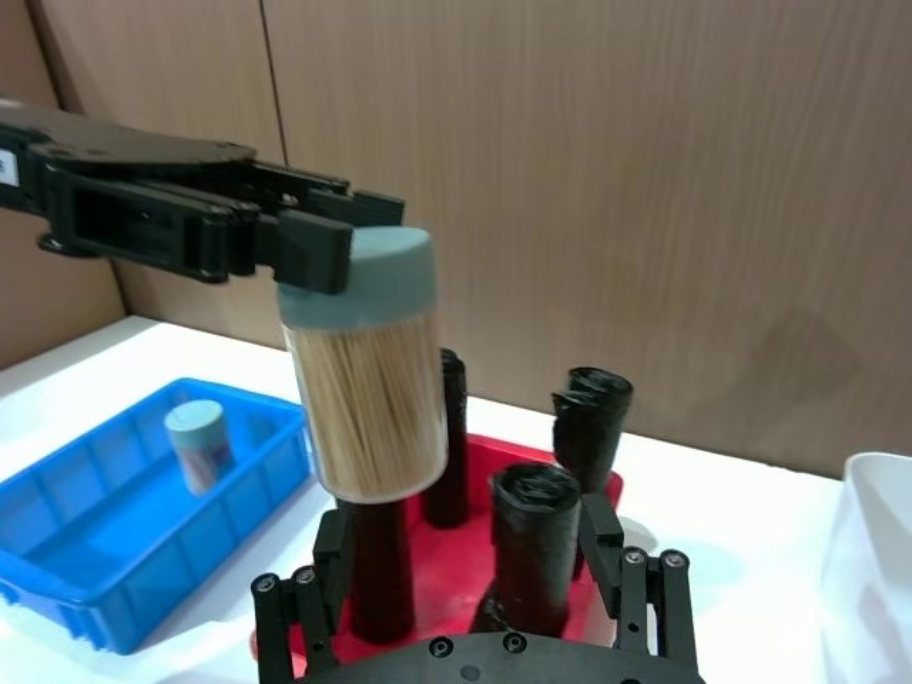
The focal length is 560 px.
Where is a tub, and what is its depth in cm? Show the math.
Location: (364, 378)
Edge pixels: (295, 372), (441, 360)
Apparent size = √((441 - 295)² + (372 - 360)²) = 146 px
Actual size ≈ 4.6 cm
Distance from the camera = focal length · actual size / apparent size = 560 · 4.6 / 146 = 17.6 cm
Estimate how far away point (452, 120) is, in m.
0.56
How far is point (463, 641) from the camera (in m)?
0.11
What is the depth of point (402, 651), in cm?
10.8
